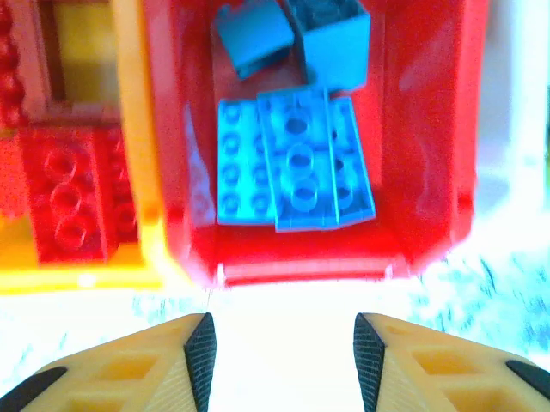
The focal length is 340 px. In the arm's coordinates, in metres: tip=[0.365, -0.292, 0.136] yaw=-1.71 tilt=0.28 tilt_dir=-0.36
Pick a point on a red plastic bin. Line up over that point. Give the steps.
Red plastic bin: at (301, 267)
Spot straight below the gripper: (272, 244)
Offset right in the picture ≈ 0.014 m
Offset up in the picture ≈ -0.011 m
Picture right, in the arm's axes = (cos(yaw), sin(yaw)) = (cos(-1.71), sin(-1.71)) = (-0.139, -0.990)
Picture up, in the arm's axes = (-sin(yaw), cos(yaw)) = (0.990, -0.139)
Move = offset right × picture right + offset up × picture up = 0.014 × (-0.139, -0.990) + (-0.011) × (0.990, -0.139) = (-0.013, -0.012) m
New position = tip + move = (0.365, -0.292) + (-0.013, -0.012) = (0.352, -0.304) m
Distance to move = √((-0.013)² + (-0.012)²) = 0.018 m
Lined up before the move (within 0.02 m)? 0.018 < 0.02, so yes
